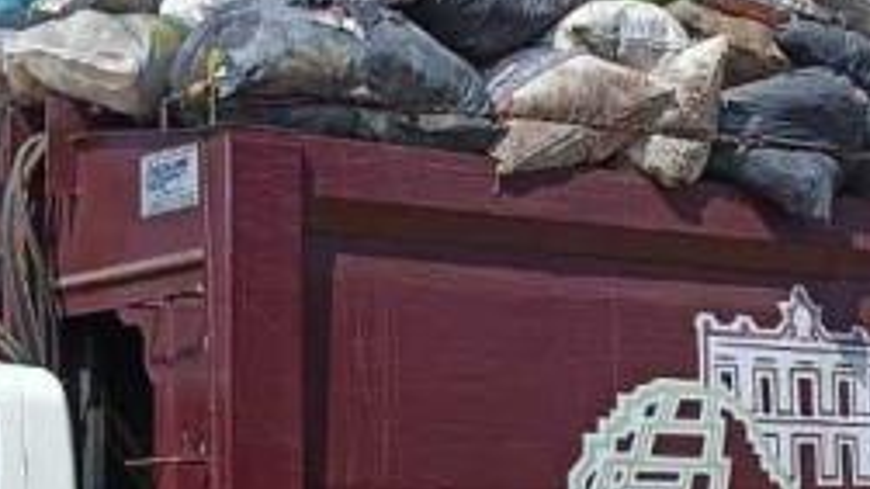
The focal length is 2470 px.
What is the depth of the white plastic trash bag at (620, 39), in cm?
649.6
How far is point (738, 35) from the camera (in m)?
6.762
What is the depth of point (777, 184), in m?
6.645
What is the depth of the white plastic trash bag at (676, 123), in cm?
648.0
